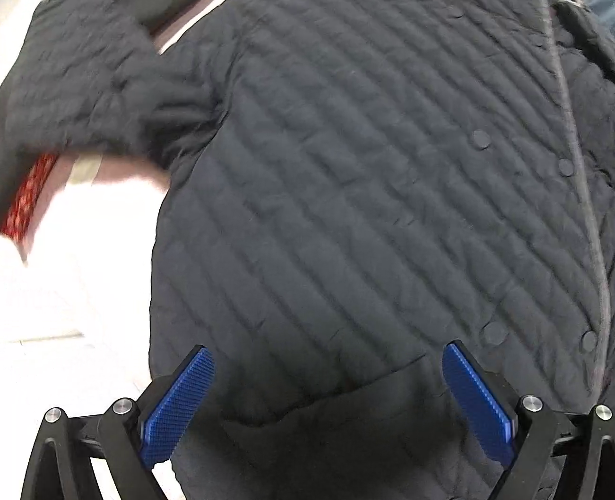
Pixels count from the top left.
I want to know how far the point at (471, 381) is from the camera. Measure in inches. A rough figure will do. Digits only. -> 3
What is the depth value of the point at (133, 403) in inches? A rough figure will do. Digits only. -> 3
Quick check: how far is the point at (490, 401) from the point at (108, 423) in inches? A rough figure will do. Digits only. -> 4
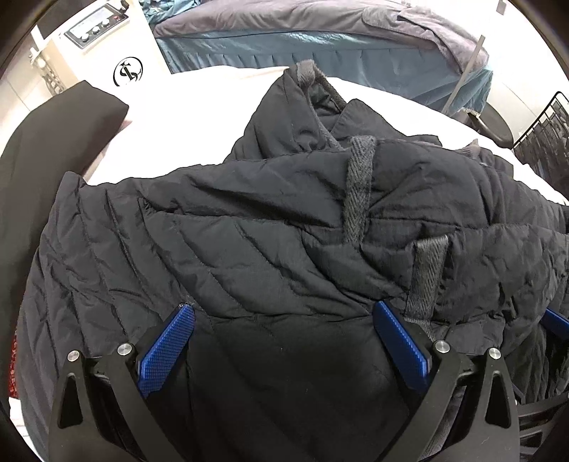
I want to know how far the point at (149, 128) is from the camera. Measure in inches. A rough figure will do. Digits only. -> 7
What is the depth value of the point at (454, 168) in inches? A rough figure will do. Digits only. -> 3
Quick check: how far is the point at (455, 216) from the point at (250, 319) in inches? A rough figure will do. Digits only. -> 5
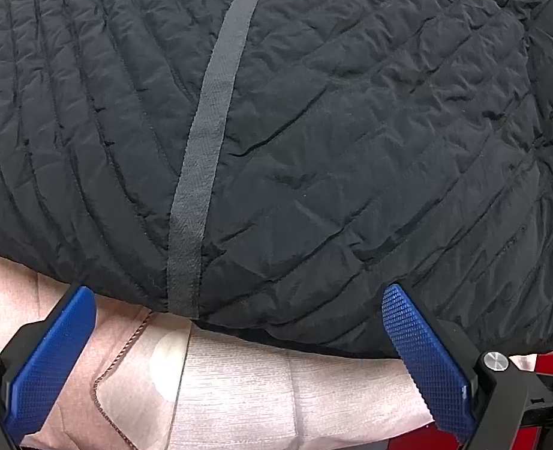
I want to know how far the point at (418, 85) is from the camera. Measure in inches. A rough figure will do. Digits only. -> 6
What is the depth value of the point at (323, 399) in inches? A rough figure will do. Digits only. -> 12
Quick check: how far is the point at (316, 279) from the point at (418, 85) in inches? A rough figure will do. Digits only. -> 4
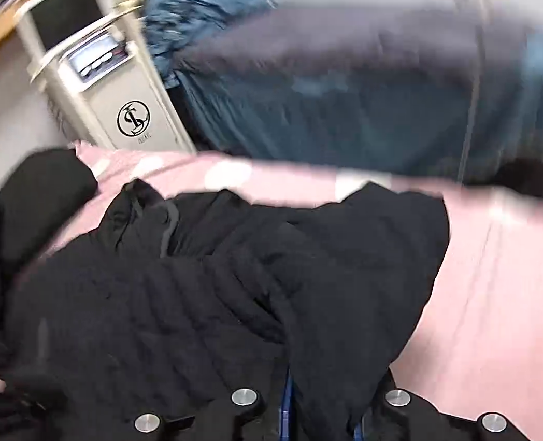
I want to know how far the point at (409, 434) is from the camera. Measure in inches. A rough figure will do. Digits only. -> 2
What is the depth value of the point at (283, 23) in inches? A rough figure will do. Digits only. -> 41
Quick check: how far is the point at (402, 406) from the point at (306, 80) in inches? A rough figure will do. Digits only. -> 35
